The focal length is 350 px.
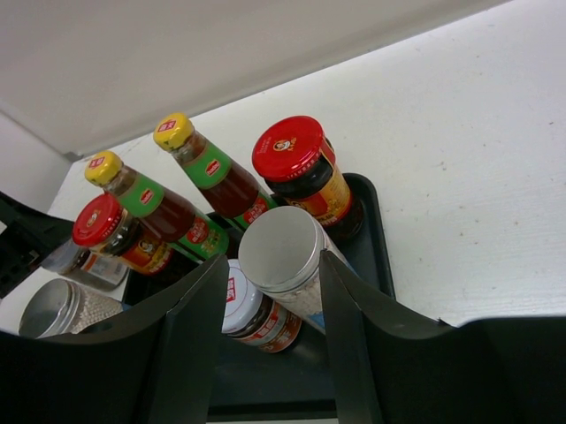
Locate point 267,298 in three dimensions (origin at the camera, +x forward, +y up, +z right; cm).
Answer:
(28.7, -6.9, -1.4)

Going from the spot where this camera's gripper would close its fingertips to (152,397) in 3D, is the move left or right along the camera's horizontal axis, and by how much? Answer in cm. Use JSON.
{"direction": "left", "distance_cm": 2.1}

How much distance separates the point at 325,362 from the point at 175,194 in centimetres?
22.4

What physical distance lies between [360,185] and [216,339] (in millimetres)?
291

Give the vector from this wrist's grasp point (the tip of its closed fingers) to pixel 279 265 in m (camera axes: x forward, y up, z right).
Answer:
(0.065, -0.012, 0.002)

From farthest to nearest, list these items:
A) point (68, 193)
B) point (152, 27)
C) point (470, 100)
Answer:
point (68, 193), point (152, 27), point (470, 100)

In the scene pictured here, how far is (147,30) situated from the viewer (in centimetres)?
56.0

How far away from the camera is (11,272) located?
0.360m

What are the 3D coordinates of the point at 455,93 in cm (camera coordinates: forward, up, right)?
(41.0, 14.5, 20.4)

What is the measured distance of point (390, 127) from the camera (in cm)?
42.8

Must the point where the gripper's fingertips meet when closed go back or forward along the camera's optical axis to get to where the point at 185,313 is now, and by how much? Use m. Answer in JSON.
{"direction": "back", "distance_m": 0.061}

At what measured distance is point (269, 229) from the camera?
232 mm

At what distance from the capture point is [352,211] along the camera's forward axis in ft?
1.141

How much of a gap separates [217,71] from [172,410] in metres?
0.630

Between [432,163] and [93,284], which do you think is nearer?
[432,163]

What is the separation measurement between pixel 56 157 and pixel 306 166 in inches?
32.42

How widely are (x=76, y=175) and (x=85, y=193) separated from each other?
9.9cm

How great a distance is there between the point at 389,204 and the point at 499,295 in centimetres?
13.5

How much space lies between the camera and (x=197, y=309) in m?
0.100

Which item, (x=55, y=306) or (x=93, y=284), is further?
(x=93, y=284)

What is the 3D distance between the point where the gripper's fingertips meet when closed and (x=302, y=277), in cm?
6.4

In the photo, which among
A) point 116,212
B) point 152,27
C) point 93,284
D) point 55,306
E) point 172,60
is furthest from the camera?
point 172,60

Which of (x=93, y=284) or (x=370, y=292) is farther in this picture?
(x=93, y=284)

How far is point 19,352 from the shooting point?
0.038m

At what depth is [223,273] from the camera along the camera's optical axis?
0.139m

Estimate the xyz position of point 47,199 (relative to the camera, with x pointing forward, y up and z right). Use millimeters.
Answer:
(809, 37, -557)

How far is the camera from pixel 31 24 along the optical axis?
56.6 cm
